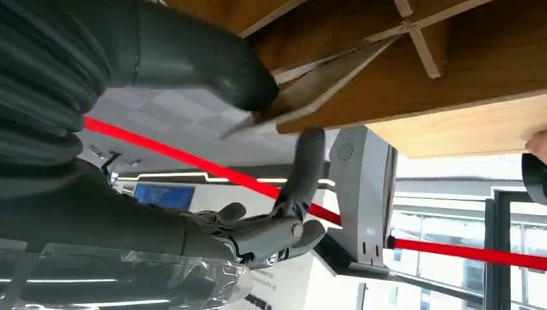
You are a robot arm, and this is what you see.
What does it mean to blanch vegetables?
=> Boil briefly, then cool in ice water.
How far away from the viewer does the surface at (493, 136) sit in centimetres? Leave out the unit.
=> 40.7
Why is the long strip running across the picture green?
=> It isn't green; it's red.
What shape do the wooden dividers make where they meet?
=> They meet in a cross shape.
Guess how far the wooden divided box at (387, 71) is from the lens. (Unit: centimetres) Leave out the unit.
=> 13.2
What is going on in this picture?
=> A dark robotic hand is next to a wooden structure with dividers, with a red strip and a bright room with windows behind it.
